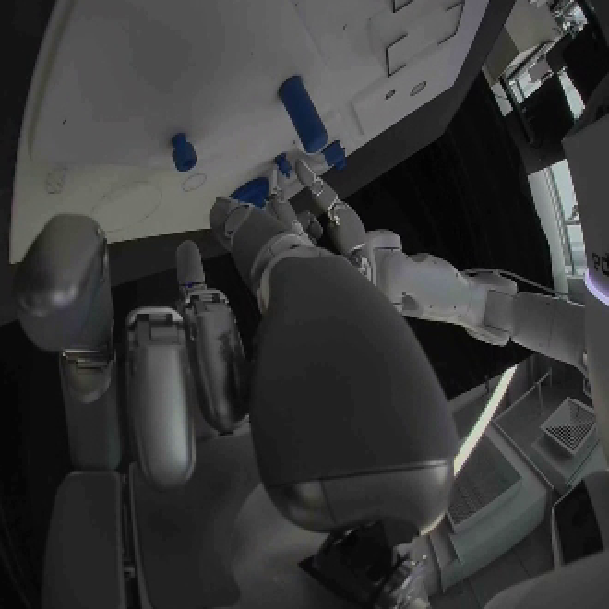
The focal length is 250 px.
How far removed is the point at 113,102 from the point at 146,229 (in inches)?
6.41

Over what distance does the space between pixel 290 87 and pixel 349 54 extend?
0.065 meters

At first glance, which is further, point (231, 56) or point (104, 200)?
point (104, 200)

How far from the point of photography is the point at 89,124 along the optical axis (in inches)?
2.57

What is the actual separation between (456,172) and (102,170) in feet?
4.888

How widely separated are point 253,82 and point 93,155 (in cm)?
8.8

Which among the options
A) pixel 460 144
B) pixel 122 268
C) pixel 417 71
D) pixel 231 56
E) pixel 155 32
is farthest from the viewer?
pixel 460 144

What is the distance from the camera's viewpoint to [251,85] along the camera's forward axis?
0.111 meters

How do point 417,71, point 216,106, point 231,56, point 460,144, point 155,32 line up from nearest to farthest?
point 155,32 < point 231,56 < point 216,106 < point 417,71 < point 460,144

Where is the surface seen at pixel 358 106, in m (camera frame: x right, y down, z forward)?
(0.061, -0.156, 0.217)

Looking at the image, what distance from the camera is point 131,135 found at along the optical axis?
0.288 ft

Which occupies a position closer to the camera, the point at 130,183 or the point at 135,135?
the point at 135,135

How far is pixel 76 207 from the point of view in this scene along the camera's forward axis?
0.369 ft

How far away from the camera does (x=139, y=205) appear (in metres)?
0.164

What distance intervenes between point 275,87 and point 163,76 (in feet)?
0.228

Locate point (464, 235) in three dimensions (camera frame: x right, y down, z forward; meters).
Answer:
(0.903, -0.289, 1.241)

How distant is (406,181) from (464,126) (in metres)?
0.405

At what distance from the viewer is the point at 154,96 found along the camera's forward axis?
7.9 cm

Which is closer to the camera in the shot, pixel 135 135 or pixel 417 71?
pixel 135 135

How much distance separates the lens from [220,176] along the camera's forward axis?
0.674 feet

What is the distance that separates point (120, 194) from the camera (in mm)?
137

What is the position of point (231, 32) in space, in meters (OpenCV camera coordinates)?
(-0.026, -0.090, 0.075)

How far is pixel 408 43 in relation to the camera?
128 mm
